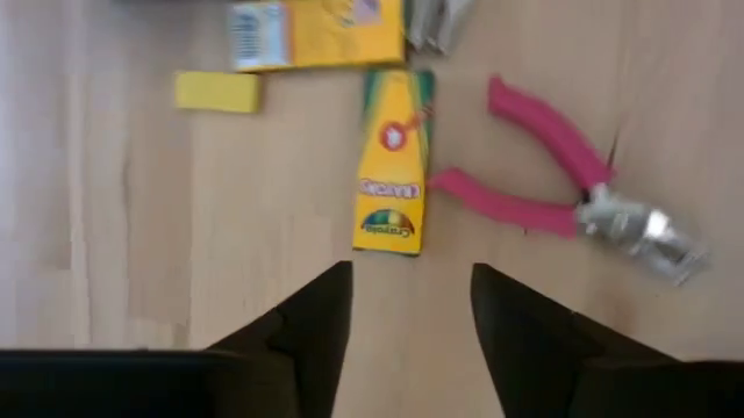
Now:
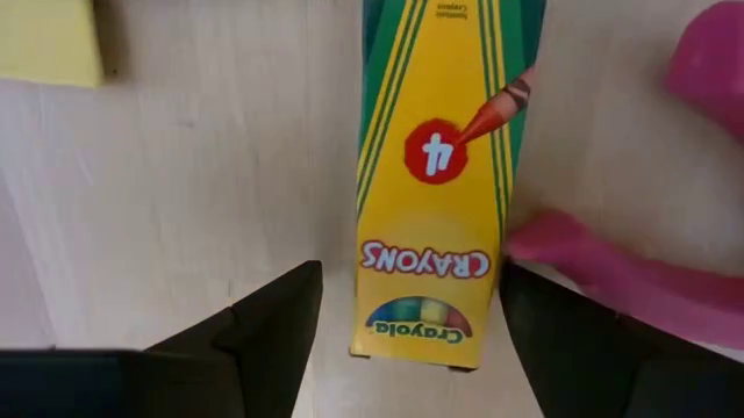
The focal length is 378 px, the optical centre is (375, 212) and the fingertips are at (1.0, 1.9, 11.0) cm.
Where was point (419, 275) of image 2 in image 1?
[387, 197]
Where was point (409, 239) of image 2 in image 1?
[382, 178]
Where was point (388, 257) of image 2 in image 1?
[372, 187]
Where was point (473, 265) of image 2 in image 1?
[412, 191]
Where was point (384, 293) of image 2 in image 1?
[370, 207]
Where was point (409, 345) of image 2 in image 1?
[383, 239]
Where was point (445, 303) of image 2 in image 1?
[400, 213]
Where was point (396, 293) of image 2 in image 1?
[376, 207]
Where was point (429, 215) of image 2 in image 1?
[391, 165]
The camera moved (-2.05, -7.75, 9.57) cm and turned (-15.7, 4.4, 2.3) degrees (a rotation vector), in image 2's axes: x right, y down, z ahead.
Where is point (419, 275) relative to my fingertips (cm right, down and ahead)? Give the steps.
In image 1: (387, 197)
Lens distortion: small
Corrected for the turn = (387, 197) rotated by (15.7, -4.4, -2.3) degrees = (355, 89)
Disparity in y = 89 - 275 = -186 px
Pixels from centre = 89 - 212 = -123 px
Depth = (focal length * move down - pixels from centre * move ahead) / disparity = (378 * (-7.75) - (-123) * 9.57) / (-186) = (-2929.5 - (-1177.11)) / (-186) = -1752.39 / (-186) = 9.4 cm
Right of the camera = (x - centre x) * depth / focal length = (419 - 375) * 9.4 / 378 = 1.1 cm
Down from the camera = (y - centre y) * depth / focal length = (275 - 212) * 9.4 / 378 = 1.6 cm
Offset = (right, down, depth) - fingertips = (1.1, 1.6, 9.4) - (1.0, 1.9, 11.0) = (0.1, -0.3, -1.6) cm
Between the fingers? yes
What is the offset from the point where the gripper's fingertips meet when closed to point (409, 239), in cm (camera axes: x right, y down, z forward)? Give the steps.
In image 1: (382, 178)
Lens distortion: small
Corrected for the turn = (382, 178) rotated by (15.7, -4.4, -2.3) degrees = (349, 68)
Disparity in y = 68 - 239 = -171 px
Pixels from centre = 68 - 212 = -144 px
Depth = (focal length * move down - pixels from centre * move ahead) / disparity = (378 * (-7.75) - (-144) * 9.57) / (-171) = (-2929.5 - (-1378.08)) / (-171) = -1551.42 / (-171) = 9.1 cm
Right of the camera = (x - centre x) * depth / focal length = (409 - 375) * 9.1 / 378 = 0.8 cm
Down from the camera = (y - centre y) * depth / focal length = (239 - 212) * 9.1 / 378 = 0.7 cm
Offset = (right, down, depth) - fingertips = (0.8, 0.7, 9.1) - (1.0, 1.9, 11.0) = (-0.2, -1.2, -1.9) cm
Between the fingers? no
